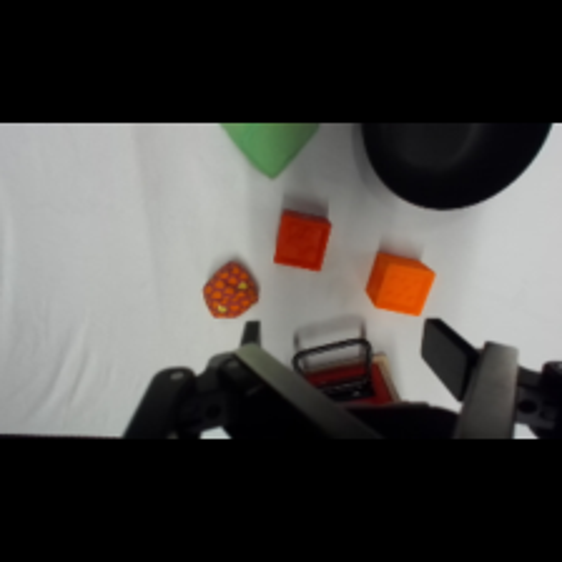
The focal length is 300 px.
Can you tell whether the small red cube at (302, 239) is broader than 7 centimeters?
no
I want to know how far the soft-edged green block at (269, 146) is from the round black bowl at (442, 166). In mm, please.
~200 millimeters
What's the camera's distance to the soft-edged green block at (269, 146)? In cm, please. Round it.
~33 centimeters
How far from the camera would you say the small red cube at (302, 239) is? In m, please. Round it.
~0.34 meters
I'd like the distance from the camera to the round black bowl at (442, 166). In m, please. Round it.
~0.35 meters
